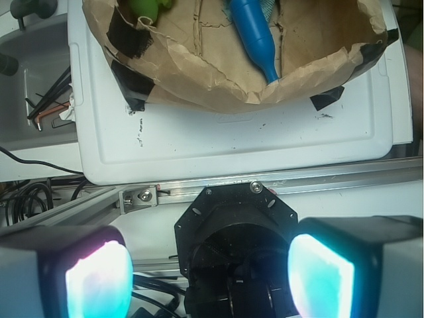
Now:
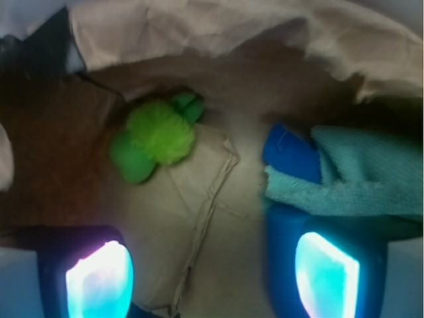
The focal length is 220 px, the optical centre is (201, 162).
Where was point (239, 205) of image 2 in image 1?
[214, 19]
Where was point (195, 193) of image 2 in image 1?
[187, 22]
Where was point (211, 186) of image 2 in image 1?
[194, 14]
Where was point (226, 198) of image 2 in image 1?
[205, 18]
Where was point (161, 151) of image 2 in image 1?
out of view
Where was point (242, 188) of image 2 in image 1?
[212, 10]
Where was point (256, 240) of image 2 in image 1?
[230, 35]
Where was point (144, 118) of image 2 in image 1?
out of view
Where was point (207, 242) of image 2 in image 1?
[203, 47]
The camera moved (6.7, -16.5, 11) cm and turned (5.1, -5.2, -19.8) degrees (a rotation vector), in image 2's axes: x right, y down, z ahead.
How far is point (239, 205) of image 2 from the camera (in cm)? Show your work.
In image 1: (214, 19)
Lens distortion: small
With the camera's turn undone = (214, 19) rotated by (-5.1, 5.2, 19.8) degrees = (276, 58)
Shift in y = 58 - 205 = -147 px
Pixels from centre = 58 - 162 = -104 px
Depth = (focal length * move down - pixels from centre * move ahead) / shift = (220 * (-16.5) - (-104) * 11) / (-147) = (-3630 - (-1144)) / (-147) = -2486 / (-147) = 16.9 cm
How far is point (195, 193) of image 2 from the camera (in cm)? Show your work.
In image 1: (187, 22)
Lens distortion: too large to triangulate
Depth ~ 16.6 cm
